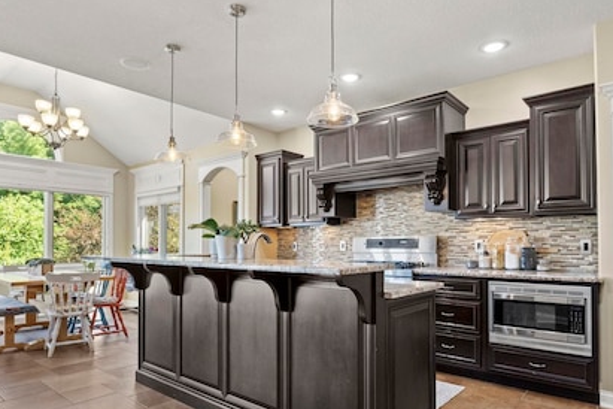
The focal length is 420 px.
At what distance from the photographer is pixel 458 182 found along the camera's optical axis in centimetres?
414

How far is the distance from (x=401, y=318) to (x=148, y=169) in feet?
22.8

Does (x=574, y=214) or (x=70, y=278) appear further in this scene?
(x=70, y=278)

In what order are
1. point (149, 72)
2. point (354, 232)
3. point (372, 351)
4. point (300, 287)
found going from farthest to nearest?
point (354, 232) → point (149, 72) → point (300, 287) → point (372, 351)

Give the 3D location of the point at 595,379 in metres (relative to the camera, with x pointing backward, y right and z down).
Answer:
(-2.95, 2.15, 1.30)

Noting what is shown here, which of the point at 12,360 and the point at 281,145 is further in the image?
the point at 281,145

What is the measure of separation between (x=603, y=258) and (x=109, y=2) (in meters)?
4.02

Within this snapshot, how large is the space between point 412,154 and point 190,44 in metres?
2.31

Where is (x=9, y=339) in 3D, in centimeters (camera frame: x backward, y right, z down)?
(-470, -334, 154)

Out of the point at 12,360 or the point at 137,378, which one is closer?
the point at 137,378

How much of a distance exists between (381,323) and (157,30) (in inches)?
113

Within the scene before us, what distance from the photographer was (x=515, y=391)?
10.6ft

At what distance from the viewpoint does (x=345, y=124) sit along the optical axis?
2944 mm

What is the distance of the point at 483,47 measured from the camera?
366cm

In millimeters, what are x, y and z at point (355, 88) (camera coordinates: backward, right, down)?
(-4678, 546, -1244)

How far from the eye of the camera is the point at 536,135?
3581 millimetres

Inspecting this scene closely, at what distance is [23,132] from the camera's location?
7383 millimetres

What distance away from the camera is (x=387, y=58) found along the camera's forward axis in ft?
12.8

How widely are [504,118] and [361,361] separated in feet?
10.5

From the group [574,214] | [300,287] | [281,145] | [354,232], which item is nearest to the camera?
[300,287]

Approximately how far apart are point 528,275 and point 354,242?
2.21 m

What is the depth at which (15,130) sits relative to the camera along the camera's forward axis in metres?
7.26

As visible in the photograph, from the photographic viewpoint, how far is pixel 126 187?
8.52m
